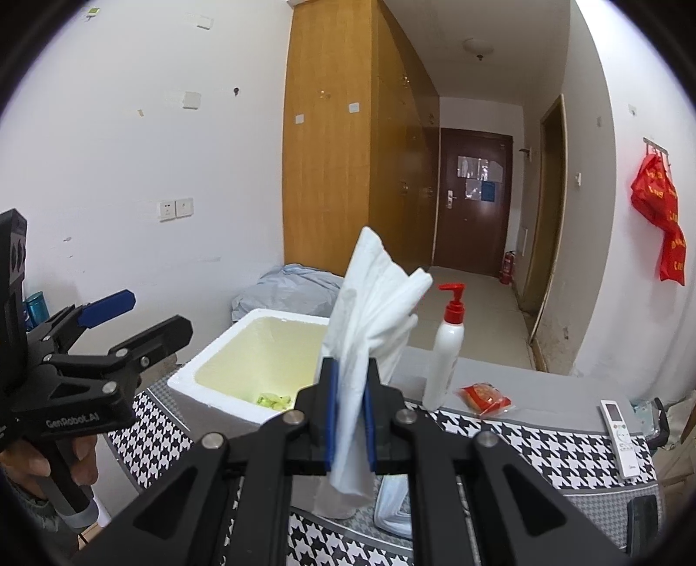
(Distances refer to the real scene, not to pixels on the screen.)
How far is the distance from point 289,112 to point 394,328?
5.647ft

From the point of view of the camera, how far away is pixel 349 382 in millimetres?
101

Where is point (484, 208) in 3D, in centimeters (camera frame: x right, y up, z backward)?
(187.3, 121.0, -318.2)

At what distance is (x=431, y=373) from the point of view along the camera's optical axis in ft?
1.183

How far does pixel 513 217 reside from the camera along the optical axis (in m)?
3.032

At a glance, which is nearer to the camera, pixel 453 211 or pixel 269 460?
pixel 269 460

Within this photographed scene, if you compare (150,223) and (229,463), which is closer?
(229,463)

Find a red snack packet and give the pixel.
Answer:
(484, 399)

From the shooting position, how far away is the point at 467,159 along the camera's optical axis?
304.3cm

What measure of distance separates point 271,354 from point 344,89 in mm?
1479

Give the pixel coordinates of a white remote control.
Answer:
(621,438)

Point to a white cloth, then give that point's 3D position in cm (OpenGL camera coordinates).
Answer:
(370,305), at (1.1, -0.4, -13.2)

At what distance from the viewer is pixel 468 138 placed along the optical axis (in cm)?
292.1

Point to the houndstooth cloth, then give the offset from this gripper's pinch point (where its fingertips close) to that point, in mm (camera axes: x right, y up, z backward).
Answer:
(535,449), offset (277, -190, -144)

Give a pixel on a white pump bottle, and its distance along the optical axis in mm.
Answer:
[446,348], 337 mm

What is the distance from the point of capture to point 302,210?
5.111 ft

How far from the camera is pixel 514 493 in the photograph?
1.84 inches

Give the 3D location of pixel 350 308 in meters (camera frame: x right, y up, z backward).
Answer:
(0.001, -0.006, -0.133)

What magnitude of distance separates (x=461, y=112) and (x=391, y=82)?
229.8 cm

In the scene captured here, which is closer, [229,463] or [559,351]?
[229,463]

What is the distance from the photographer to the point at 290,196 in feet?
5.102

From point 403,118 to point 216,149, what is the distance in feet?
4.387
